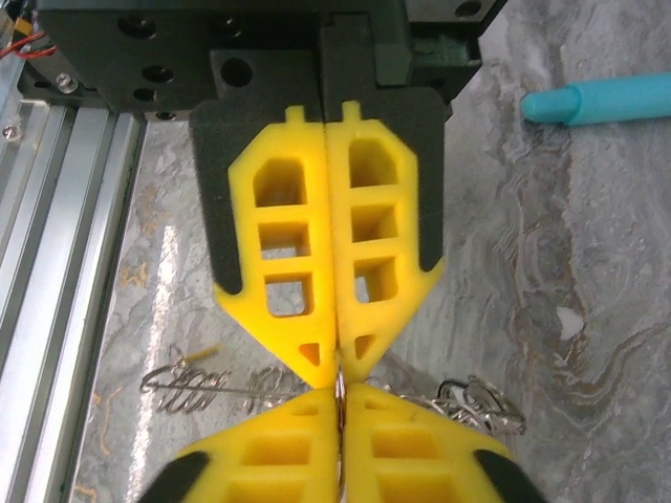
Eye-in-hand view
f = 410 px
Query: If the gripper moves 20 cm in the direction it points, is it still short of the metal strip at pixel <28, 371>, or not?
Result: No.
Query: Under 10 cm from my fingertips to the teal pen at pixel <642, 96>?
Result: No.
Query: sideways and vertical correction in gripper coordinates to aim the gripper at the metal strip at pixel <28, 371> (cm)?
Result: 17.6 cm to the left, 8.8 cm down.
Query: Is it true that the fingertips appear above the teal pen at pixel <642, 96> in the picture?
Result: No.
